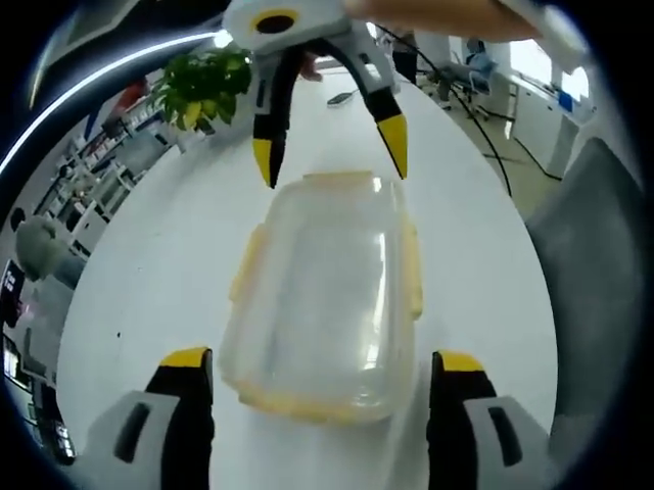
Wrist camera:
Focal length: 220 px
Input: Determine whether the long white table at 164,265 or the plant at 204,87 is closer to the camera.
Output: the long white table
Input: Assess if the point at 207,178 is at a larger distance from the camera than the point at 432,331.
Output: yes
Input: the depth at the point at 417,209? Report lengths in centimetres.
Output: 23.1 cm
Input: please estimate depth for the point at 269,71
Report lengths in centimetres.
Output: 12.9 cm
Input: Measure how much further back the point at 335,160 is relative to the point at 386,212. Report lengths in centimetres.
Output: 9.2 cm
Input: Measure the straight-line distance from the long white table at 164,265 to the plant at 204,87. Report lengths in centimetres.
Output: 41.8 cm
